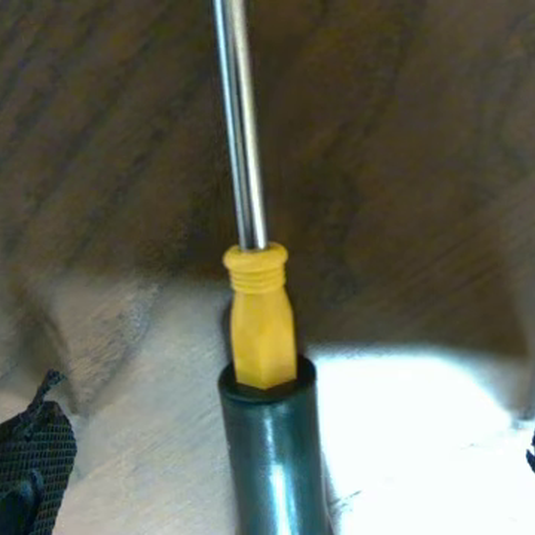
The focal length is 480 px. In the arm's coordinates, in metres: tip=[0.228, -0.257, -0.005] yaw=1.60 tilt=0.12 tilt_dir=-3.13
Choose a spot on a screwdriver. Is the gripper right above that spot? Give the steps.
Screwdriver: pixel (260, 321)
Going straight down, the gripper lands at: (297, 442)
Gap right in the picture ≈ -0.006 m
Gap up in the picture ≈ 0.028 m
Picture right, in the arm's axes = (cos(yaw), sin(yaw)) = (cos(1.60), sin(1.60)) = (-0.029, 1.000)
Picture up, in the arm's axes = (-sin(yaw), cos(yaw)) = (-1.000, -0.029)
Move = gap right * picture right + gap up * picture up = -0.006 * (-0.029, 1.000) + 0.028 * (-1.000, -0.029) = (-0.028, -0.007) m
New position = tip + move = (0.228, -0.257) + (-0.028, -0.007) = (0.200, -0.264) m
Distance to move = sqrt((-0.028)^2 + (-0.007)^2) = 0.029 m
Lined up (within 0.02 m)? 0.029 >= 0.02, so no
